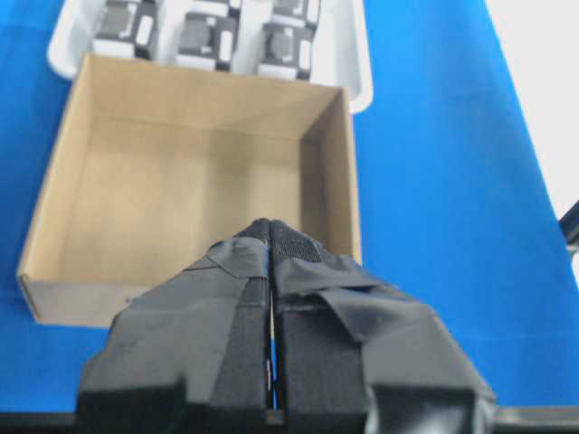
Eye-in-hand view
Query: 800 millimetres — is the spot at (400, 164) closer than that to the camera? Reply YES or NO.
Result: YES
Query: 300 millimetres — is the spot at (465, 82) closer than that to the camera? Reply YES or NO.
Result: NO
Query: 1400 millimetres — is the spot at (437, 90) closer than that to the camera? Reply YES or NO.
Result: YES
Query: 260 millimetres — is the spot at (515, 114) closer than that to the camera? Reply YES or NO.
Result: NO
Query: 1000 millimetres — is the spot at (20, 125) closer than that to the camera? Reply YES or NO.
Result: YES
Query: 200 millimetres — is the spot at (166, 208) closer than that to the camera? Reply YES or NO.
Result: NO
